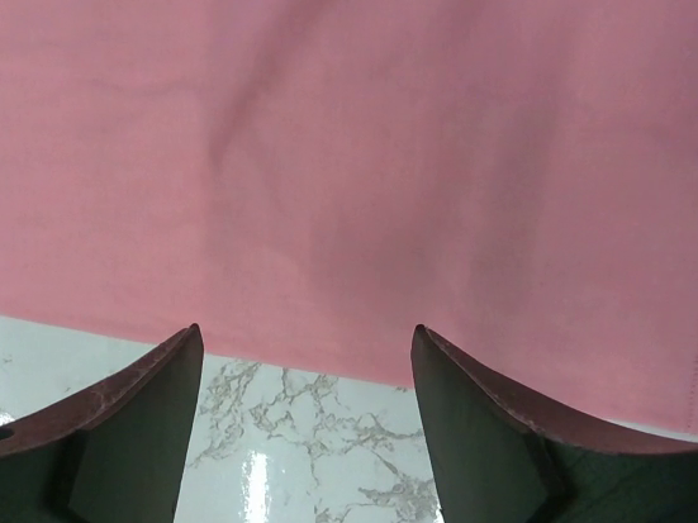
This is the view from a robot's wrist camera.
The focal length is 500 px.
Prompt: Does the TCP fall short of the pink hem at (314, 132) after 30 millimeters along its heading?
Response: yes

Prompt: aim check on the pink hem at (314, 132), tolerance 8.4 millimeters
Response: no

